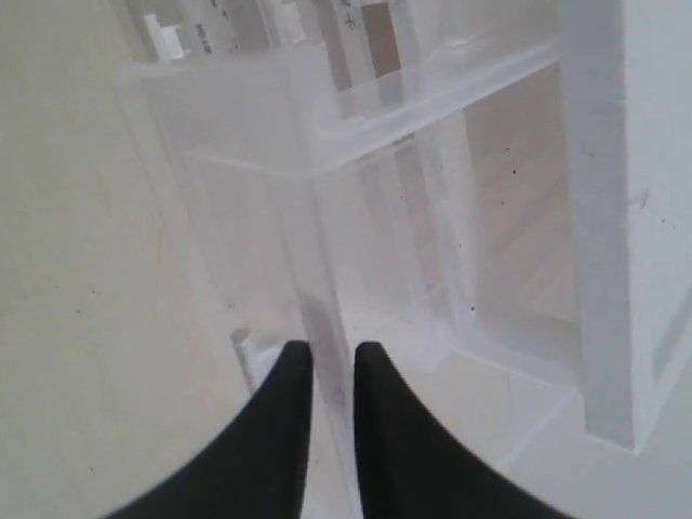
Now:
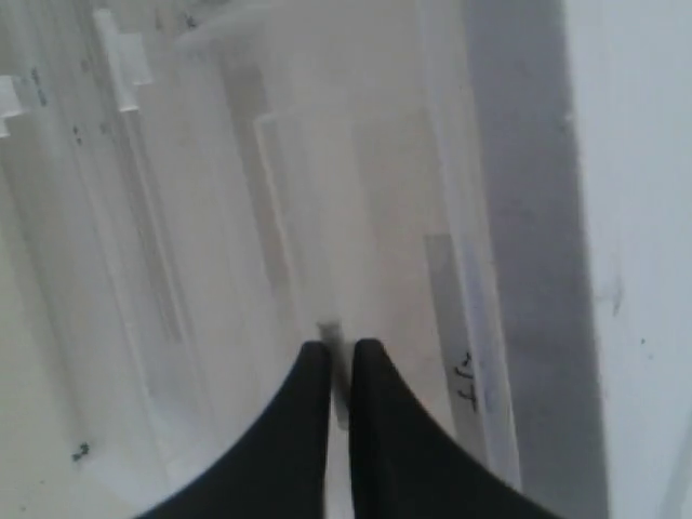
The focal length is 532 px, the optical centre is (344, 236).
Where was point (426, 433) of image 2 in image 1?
on the gripper
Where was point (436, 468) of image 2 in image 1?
on the gripper
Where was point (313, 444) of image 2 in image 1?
on the gripper
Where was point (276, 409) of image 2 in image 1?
on the gripper
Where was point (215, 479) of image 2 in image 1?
on the gripper
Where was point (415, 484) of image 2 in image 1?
on the gripper
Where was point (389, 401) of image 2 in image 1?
on the gripper
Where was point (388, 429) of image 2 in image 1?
on the gripper
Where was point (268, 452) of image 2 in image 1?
on the gripper
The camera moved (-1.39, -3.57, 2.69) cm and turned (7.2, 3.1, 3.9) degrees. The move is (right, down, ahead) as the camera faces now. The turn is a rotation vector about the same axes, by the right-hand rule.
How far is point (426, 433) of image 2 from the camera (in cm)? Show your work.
Match in image 1: it moves with the camera, so can't triangulate
Depth ≈ 8.1 cm
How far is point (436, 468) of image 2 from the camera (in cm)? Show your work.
Match in image 1: it moves with the camera, so can't triangulate
Depth ≈ 7.0 cm
